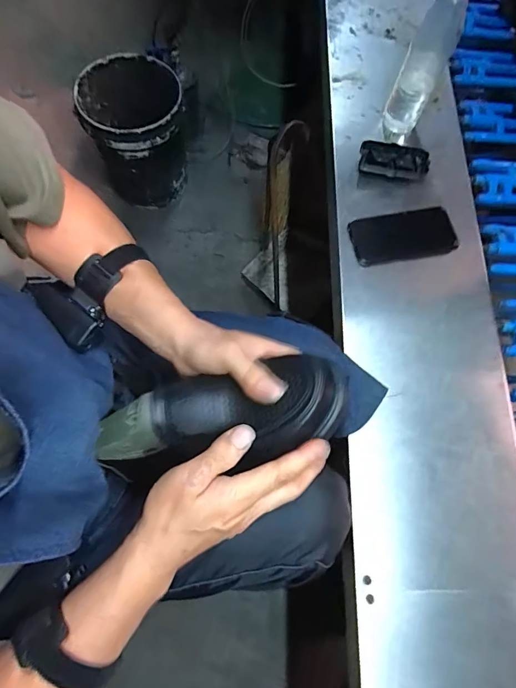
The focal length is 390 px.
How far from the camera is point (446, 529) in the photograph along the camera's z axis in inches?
19.44

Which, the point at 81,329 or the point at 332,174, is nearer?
the point at 81,329

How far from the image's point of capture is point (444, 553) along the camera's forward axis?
1.595 feet

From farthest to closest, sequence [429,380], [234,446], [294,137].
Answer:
[294,137] > [429,380] > [234,446]

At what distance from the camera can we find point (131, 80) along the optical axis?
4.230 ft

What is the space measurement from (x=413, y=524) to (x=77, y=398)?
42.8 centimetres

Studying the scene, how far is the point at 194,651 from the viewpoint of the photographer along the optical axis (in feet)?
3.668

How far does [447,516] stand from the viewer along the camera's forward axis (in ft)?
1.634

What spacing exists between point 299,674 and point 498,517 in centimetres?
107.4

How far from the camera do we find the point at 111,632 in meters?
0.279

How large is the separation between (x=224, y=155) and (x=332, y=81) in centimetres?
96.7

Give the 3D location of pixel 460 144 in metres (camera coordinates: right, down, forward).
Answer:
(0.349, -0.345, 0.677)

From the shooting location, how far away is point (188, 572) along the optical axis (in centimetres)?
43.3

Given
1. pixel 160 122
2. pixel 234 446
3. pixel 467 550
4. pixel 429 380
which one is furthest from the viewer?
pixel 160 122

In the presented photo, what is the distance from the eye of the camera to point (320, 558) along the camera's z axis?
1.446ft

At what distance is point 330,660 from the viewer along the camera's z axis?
1.193 meters

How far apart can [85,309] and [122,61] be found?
4.151 feet

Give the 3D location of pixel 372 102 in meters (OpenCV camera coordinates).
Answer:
(0.205, -0.435, 0.705)

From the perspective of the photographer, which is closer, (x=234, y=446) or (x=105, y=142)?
(x=234, y=446)

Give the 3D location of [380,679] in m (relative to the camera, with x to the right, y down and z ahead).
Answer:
(0.139, 0.383, 0.446)

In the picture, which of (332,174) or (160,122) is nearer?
(332,174)

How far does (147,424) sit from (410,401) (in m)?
0.372

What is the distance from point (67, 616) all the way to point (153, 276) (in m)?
0.283
